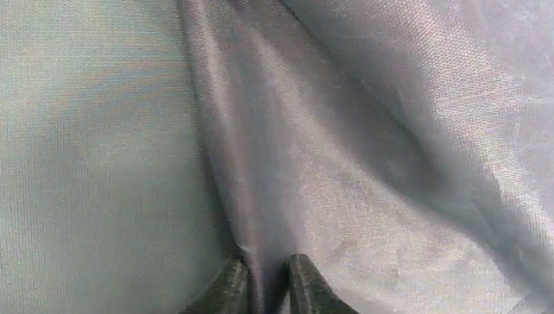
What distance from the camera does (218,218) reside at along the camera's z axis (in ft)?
0.436

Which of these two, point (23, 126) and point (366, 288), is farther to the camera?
point (366, 288)

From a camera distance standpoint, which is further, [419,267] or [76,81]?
[419,267]

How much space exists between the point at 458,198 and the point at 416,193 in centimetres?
1.1

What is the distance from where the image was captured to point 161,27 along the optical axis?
12.5 cm

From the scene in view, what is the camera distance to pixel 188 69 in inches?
4.94

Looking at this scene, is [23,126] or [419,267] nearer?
[23,126]

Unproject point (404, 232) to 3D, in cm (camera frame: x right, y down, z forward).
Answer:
(3.6, 2.2, 14.5)

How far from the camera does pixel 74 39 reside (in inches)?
4.85

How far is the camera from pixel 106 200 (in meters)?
0.129

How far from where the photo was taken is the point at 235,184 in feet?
0.422

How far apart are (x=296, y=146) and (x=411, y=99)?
3.1cm

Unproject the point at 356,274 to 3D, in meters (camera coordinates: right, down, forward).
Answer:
(0.022, 0.033, 0.142)

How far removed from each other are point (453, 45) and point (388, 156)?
0.032m

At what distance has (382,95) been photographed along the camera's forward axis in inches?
5.24

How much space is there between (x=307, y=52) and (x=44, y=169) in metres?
0.070

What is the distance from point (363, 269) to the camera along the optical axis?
14.3cm

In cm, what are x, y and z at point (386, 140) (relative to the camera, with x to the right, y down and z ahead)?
(2.9, -0.4, 13.9)

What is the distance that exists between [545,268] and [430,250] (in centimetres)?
3.6

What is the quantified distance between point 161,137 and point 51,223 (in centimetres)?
3.4

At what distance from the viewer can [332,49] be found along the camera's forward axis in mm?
131
